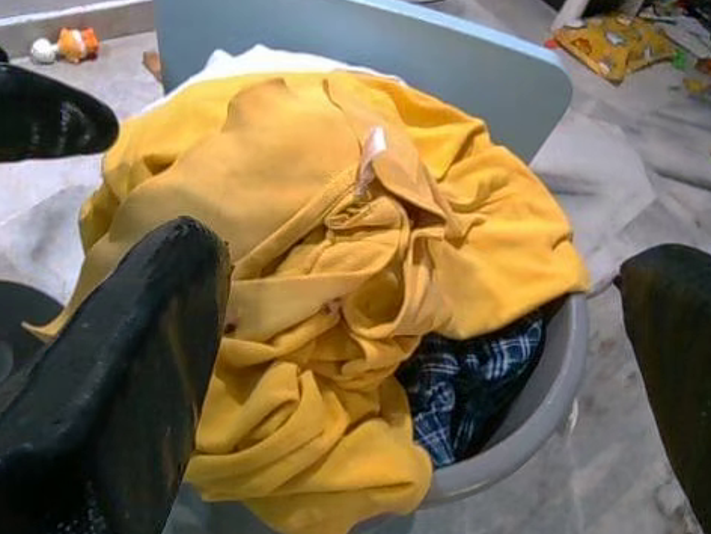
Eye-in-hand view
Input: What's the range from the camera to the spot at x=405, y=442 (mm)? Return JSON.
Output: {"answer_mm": 320}
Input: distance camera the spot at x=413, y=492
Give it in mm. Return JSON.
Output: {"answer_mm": 293}
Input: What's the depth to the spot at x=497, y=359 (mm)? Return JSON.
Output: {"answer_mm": 406}
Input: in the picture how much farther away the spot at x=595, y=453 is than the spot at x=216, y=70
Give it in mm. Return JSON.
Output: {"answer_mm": 622}
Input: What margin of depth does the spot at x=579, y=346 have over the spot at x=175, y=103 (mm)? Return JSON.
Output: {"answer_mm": 56}
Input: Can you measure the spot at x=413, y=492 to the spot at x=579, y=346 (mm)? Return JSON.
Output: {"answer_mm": 172}
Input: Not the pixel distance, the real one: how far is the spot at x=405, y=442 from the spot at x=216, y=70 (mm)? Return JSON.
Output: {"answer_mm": 288}
